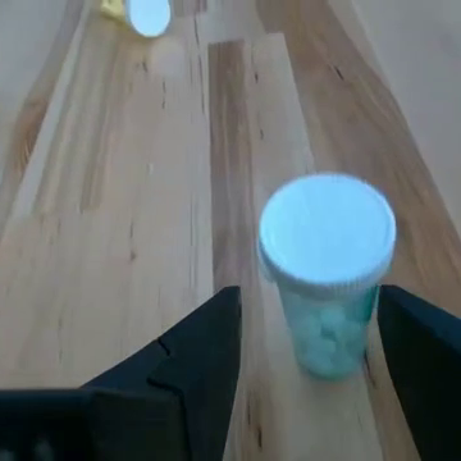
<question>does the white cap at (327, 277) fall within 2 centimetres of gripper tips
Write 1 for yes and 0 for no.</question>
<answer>0</answer>
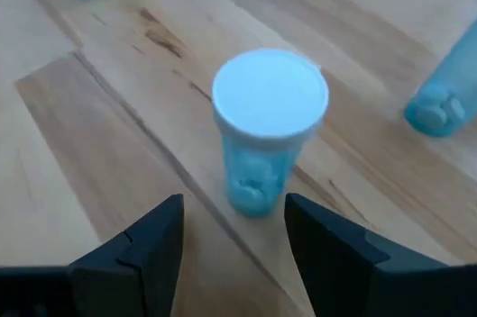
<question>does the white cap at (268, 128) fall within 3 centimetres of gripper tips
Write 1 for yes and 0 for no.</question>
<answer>0</answer>
